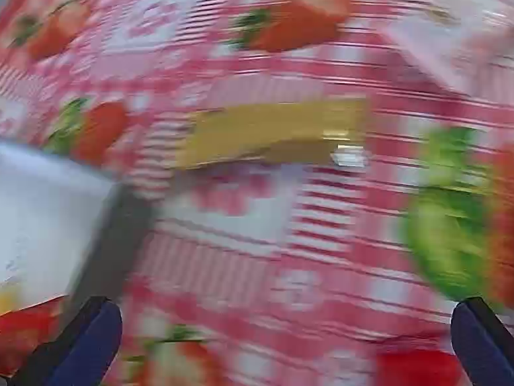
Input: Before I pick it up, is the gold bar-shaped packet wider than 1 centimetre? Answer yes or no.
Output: Yes
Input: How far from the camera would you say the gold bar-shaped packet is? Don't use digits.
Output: Eighteen centimetres
